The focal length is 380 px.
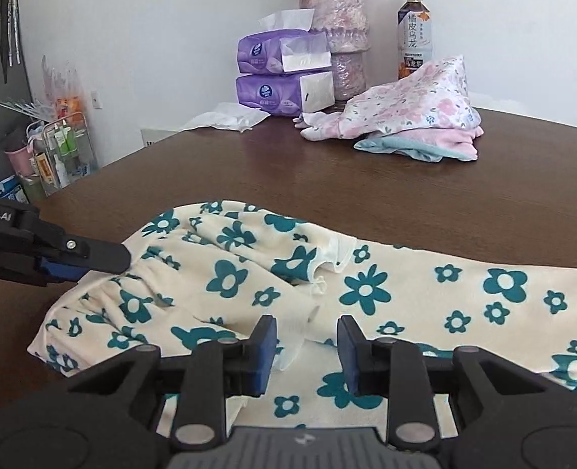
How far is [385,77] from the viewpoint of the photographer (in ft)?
2.235

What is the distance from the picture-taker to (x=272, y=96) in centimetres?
58.1

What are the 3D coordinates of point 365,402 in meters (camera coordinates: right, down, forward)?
(0.033, 0.073, 0.150)

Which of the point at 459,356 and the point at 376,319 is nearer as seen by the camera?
the point at 459,356

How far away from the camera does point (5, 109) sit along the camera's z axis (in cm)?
195.3

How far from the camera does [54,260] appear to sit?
0.188 metres

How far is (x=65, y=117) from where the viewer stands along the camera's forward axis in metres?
1.531

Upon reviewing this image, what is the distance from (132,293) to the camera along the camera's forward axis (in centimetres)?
20.0

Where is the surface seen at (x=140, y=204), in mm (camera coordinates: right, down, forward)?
(-156, -31, 375)

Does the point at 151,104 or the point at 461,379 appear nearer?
the point at 461,379

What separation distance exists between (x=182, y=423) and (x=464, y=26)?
711 millimetres

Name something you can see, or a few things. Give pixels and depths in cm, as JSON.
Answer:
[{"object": "drink bottle", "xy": [415, 33], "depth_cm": 55.2}, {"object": "brown wooden table", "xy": [508, 174], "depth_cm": 34.8}]

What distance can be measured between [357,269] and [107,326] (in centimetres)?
14.8

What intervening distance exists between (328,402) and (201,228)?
145 millimetres

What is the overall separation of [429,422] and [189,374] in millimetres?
50

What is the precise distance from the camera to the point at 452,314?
17.8 cm

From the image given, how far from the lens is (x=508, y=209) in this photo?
11.31 inches

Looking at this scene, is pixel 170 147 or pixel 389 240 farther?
pixel 170 147
